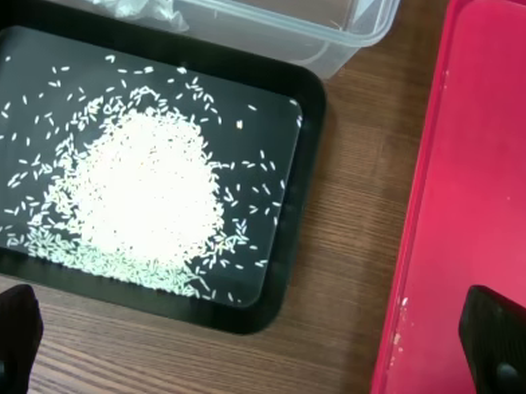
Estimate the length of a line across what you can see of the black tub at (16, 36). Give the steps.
Physical size ≈ 19.7 cm
Edge pixels: (68, 291), (137, 27)
Apparent size = √((137 − 68)² + (291 − 27)²) = 273 px
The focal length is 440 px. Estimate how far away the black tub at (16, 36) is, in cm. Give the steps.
Distance from the camera = focal length × physical size ÷ apparent size = 440 × 19.7 ÷ 273 = 31.8 cm
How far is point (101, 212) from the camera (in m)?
0.322
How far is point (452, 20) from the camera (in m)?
0.366
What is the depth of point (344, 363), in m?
0.317
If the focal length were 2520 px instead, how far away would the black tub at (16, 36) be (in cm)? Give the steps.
Distance from the camera = focal length × physical size ÷ apparent size = 2520 × 19.7 ÷ 273 = 181.8 cm
